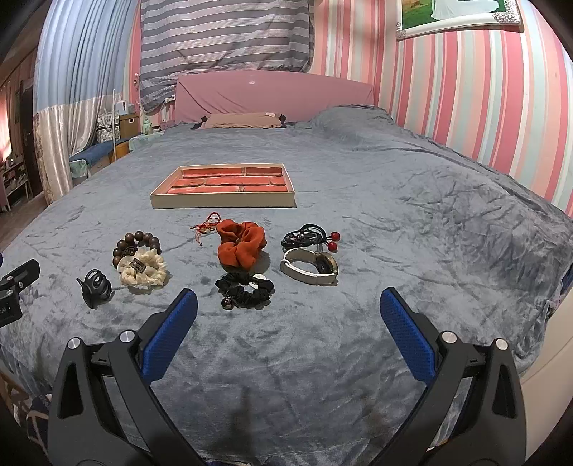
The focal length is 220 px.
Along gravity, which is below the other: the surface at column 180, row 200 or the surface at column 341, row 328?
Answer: surface at column 341, row 328
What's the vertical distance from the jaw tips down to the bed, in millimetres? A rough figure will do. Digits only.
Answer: 124
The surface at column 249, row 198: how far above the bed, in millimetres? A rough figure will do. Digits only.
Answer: 22
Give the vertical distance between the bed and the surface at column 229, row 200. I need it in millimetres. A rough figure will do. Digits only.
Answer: 18
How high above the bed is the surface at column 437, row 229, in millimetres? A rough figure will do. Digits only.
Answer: 16
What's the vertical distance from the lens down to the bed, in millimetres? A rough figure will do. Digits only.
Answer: 224
